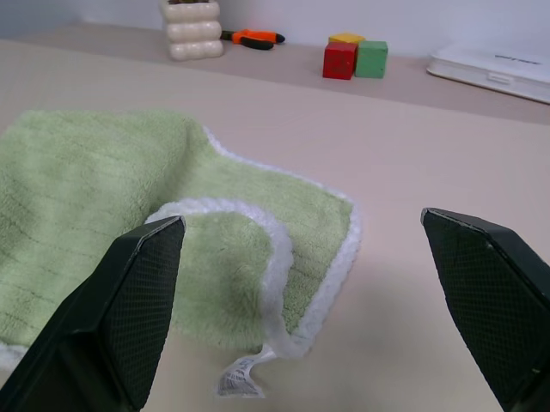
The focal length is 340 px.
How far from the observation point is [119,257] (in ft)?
0.229

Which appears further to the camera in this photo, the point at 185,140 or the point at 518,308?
the point at 185,140

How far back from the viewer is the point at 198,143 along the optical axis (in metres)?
0.269

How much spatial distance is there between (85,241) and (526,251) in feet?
0.602

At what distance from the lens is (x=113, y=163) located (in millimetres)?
188

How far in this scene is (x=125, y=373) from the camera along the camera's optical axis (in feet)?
0.207

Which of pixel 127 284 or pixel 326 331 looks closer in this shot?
pixel 127 284

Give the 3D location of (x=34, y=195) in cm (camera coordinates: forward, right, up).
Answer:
(17.9, -12.5, 0.5)

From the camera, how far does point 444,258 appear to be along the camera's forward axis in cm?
9.1

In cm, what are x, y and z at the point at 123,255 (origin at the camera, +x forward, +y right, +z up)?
(7.0, -3.0, -1.0)

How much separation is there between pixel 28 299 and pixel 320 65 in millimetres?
469

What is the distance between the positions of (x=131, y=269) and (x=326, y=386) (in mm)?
106

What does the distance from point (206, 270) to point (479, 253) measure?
11.1 centimetres

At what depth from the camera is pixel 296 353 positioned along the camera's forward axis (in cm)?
14.8

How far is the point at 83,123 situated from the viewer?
20.0 cm

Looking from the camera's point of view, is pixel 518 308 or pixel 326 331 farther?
pixel 326 331

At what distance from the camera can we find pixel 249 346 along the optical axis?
0.148 metres

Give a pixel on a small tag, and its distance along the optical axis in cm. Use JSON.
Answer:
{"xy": [239, 378], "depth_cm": 14.0}
